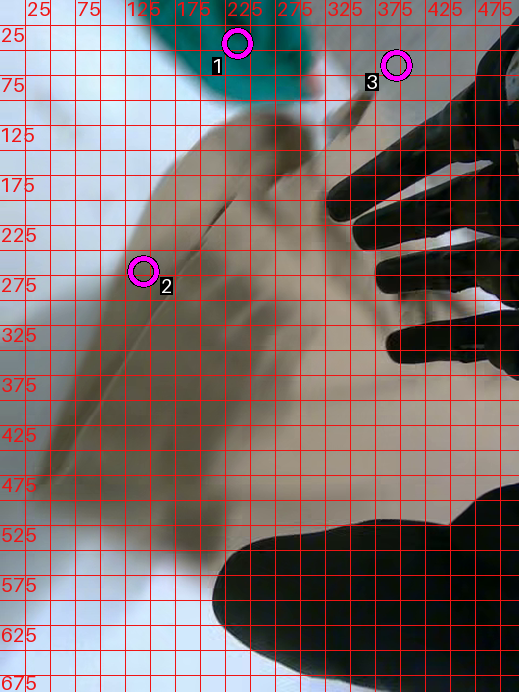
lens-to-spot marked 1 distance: 0.330 m
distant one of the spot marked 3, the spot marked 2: the spot marked 3
